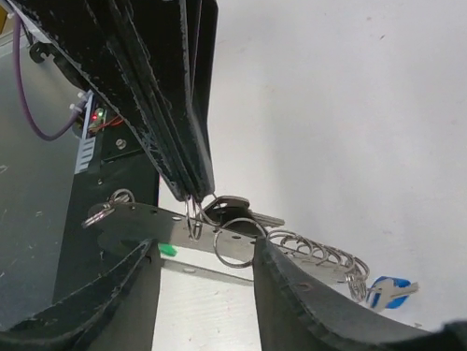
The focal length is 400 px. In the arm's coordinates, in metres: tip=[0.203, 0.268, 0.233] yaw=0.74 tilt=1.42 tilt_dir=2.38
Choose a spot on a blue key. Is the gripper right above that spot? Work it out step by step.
Blue key: pixel (390, 291)
Where the gripper would land: (319, 347)
Error right in the image ≈ 0.061 m
Error up in the image ≈ 0.037 m
Image right, in the arm's axes = (cos(yaw), sin(yaw)) = (cos(0.74), sin(0.74)) = (0.738, 0.674)
Image up, in the arm's axes = (-sin(yaw), cos(yaw)) = (-0.674, 0.738)
Move = error right × image right + error up × image up = 0.061 × (0.738, 0.674) + 0.037 × (-0.674, 0.738) = (0.020, 0.068) m
Goal = tip + move = (0.203, 0.268) + (0.020, 0.068) = (0.223, 0.336) m
Length of the move = √(0.020² + 0.068²) = 0.071 m
Lined up (within 0.02 m)? 0.071 ≥ 0.02, so no
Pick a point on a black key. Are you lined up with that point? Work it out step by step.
Black key: pixel (229, 207)
Where the gripper would land: (319, 347)
Error right in the image ≈ 0.005 m, after correcting for the viewing angle (in raw pixels, the point is left of the landing spot)
Error up in the image ≈ 0.023 m
Image right, in the arm's axes = (cos(yaw), sin(yaw)) = (cos(0.74), sin(0.74)) = (0.738, 0.674)
Image up, in the arm's axes = (-sin(yaw), cos(yaw)) = (-0.674, 0.738)
Move = error right × image right + error up × image up = 0.005 × (0.738, 0.674) + 0.023 × (-0.674, 0.738) = (-0.012, 0.020) m
Goal = tip + move = (0.203, 0.268) + (-0.012, 0.020) = (0.191, 0.288) m
Length of the move = √((-0.012)² + 0.020²) = 0.023 m
Lined up (within 0.02 m)? 0.023 ≥ 0.02, so no
